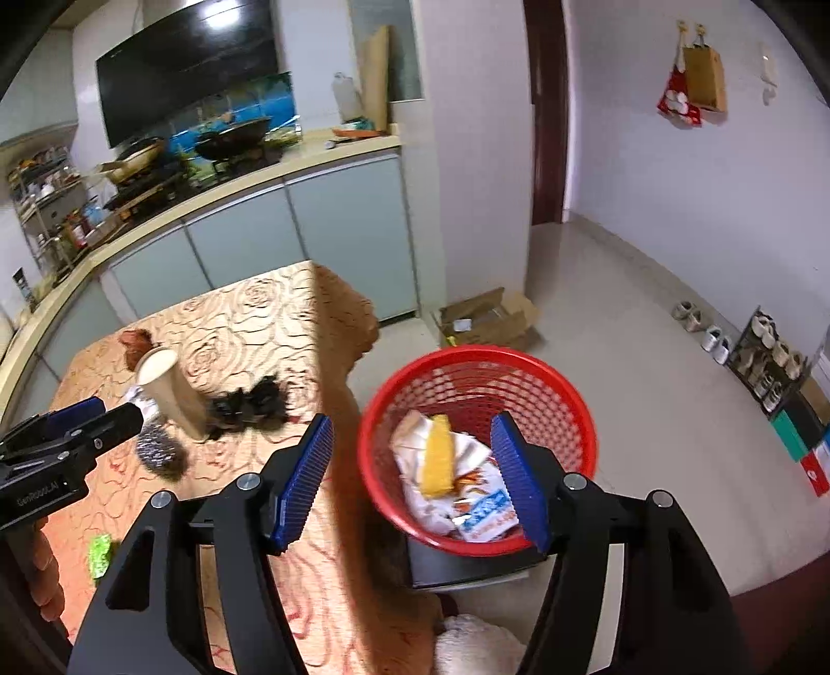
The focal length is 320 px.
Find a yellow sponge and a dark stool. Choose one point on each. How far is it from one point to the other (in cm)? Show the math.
Yellow sponge: at (437, 456), depth ≈ 28.6 cm
Dark stool: at (468, 565), depth ≈ 31.9 cm
Difference across the image ≈ 17.3 cm
Depth difference = 31.9 − 28.6 = 3.3 cm
Straight-line distance = √(difference across the image² + depth difference²) = √(17.3² + 3.3²) = 17.6 cm
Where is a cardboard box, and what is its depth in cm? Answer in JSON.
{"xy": [488, 318], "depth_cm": 104.9}
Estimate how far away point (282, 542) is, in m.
0.060
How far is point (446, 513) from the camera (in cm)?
28.0
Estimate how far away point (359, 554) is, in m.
0.214
